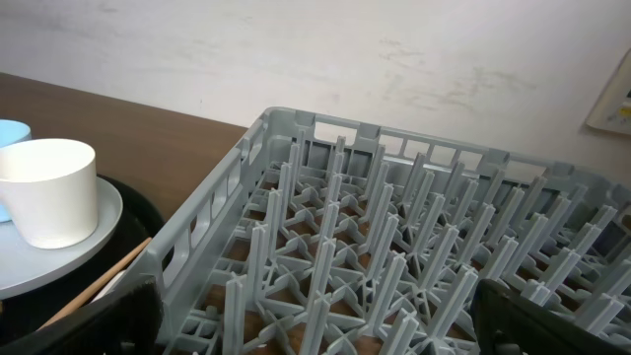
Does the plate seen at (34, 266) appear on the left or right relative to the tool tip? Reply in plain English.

That's left.

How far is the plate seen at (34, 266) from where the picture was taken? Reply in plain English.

Looks like 27.9 cm.

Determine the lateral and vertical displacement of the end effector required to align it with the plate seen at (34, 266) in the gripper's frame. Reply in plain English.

It's 24.7 cm left and 11.7 cm down.

